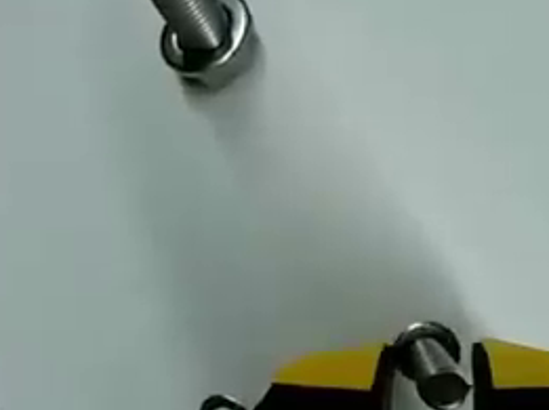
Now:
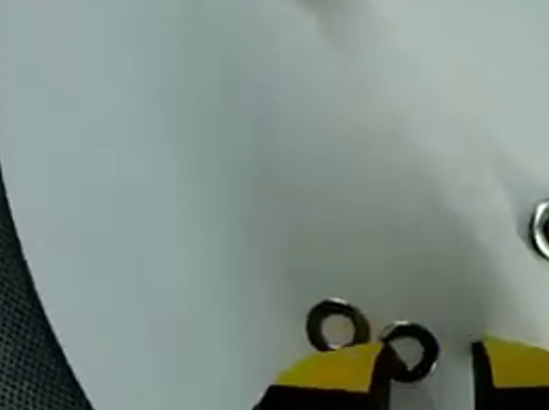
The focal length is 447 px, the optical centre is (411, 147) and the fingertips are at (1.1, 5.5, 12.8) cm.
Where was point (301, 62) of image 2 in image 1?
[205, 173]
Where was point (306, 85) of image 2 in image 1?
[208, 196]
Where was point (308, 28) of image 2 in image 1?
[217, 141]
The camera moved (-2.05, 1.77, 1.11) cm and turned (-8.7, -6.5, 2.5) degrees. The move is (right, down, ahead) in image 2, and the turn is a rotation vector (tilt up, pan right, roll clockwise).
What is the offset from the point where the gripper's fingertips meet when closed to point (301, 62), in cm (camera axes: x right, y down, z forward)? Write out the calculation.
In image 1: (205, 173)
Lens distortion: too large to triangulate
Depth by eye ≈ 14.2 cm
Right of the camera = (x - centre x) × depth / focal length = (301 - 411) × 14.2 / 447 = -3.5 cm
Down from the camera = (y - centre y) × depth / focal length = (62 - 147) × 14.2 / 447 = -2.7 cm
From the fingertips = (right, down, depth) - fingertips = (-3.5, -2.7, 14.2) - (1.1, 5.5, 12.8) = (-4.6, -8.2, 1.4) cm
Between the fingers? no
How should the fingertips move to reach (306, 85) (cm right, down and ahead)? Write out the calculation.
In image 1: (208, 196)
Lens distortion: too large to triangulate
Depth by eye ≈ 14.1 cm
Right of the camera = (x - centre x) × depth / focal length = (306 - 411) × 14.1 / 447 = -3.3 cm
Down from the camera = (y - centre y) × depth / focal length = (85 - 147) × 14.1 / 447 = -2.0 cm
From the fingertips = (right, down, depth) - fingertips = (-3.3, -2.0, 14.1) - (1.1, 5.5, 12.8) = (-4.4, -7.5, 1.3) cm
Between the fingers? no
